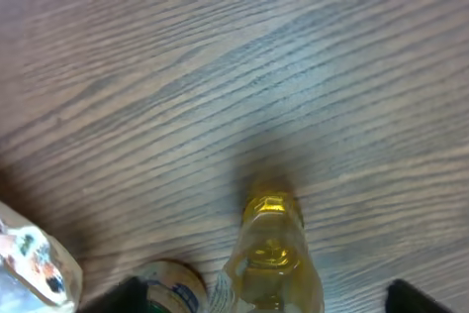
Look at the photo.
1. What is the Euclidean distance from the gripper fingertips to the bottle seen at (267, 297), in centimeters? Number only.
1.0
